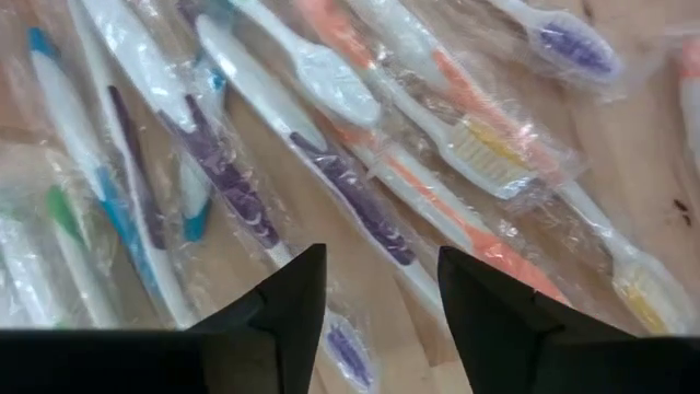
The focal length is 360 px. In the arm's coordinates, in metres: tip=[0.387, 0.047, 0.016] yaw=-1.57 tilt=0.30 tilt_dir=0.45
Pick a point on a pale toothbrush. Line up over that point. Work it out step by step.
Pale toothbrush: pixel (125, 34)
Going straight down, the gripper lands at: (386, 242)
Gap right in the image ~ -0.089 m
Gap up in the image ~ 0.073 m
Image right, in the arm's axes = (cos(yaw), sin(yaw)) = (cos(-1.57), sin(-1.57)) = (0.001, -1.000)
Image up, in the arm's axes = (-sin(yaw), cos(yaw)) = (1.000, 0.001)
Move = gap right * image right + gap up * image up = -0.089 * (0.001, -1.000) + 0.073 * (1.000, 0.001) = (0.073, 0.089) m
Goal = tip + move = (0.387, 0.047) + (0.073, 0.089) = (0.460, 0.136) m
Distance to move = sqrt(0.073**2 + 0.089**2) = 0.115 m
Lined up before the move (within 0.02 m)? 0.115 >= 0.02, so no
